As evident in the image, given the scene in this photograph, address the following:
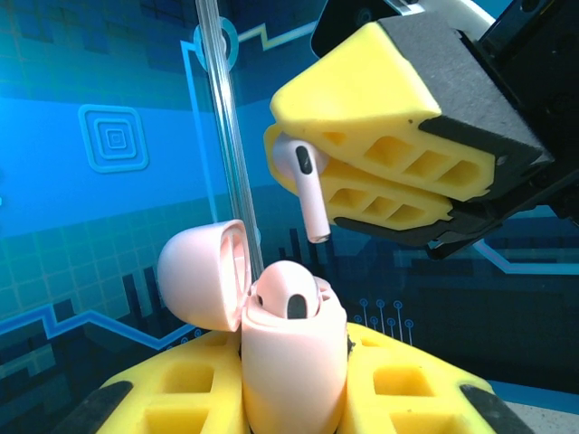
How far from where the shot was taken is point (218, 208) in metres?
0.816

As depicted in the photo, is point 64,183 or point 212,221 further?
point 212,221

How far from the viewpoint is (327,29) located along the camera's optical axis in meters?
0.170

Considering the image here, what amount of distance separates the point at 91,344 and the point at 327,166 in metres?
0.604

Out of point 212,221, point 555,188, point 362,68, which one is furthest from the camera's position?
point 212,221

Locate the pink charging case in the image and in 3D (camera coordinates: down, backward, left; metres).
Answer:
(295,361), at (0.024, -0.059, -0.001)

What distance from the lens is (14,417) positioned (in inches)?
18.47

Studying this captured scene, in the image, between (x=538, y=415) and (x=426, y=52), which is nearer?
(x=426, y=52)

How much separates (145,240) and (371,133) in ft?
2.097

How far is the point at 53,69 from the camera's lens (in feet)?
1.772

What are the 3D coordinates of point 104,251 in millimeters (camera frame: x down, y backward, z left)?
(59, -587, 310)

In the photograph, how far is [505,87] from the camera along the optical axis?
4.38 inches

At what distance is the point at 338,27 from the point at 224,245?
0.138 metres

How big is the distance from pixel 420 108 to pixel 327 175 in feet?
0.102

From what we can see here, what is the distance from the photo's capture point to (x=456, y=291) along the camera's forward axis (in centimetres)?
64.8

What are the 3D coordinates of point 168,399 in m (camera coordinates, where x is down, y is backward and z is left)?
(0.032, -0.062, 0.021)

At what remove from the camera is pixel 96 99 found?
0.593m

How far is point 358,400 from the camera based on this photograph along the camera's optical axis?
6.2cm
